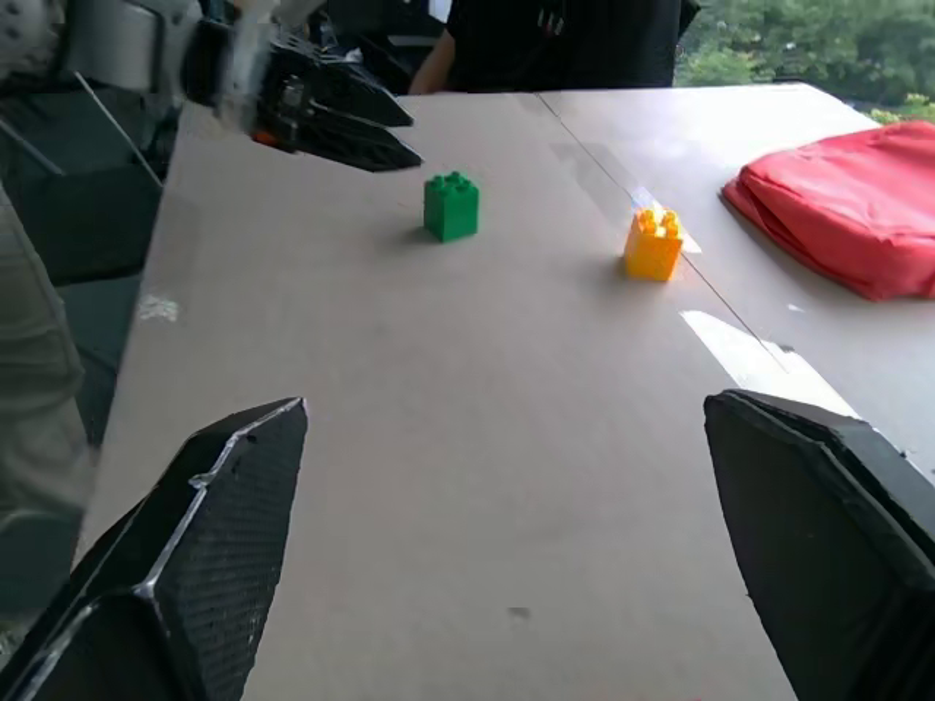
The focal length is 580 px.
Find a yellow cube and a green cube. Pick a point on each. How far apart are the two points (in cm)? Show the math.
Yellow cube: pixel (653, 241), depth ≈ 39.1 cm
Green cube: pixel (453, 197), depth ≈ 41.7 cm
Difference in the image plane ≈ 14.2 cm
Depth difference = 41.7 − 39.1 = 2.6 cm
Distance = √(difference in the image plane² + depth difference²) = √(14.2² + 2.6²) = 14.4 cm
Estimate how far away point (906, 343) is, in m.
0.367
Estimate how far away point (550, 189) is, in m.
0.503
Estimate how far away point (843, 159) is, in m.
0.512
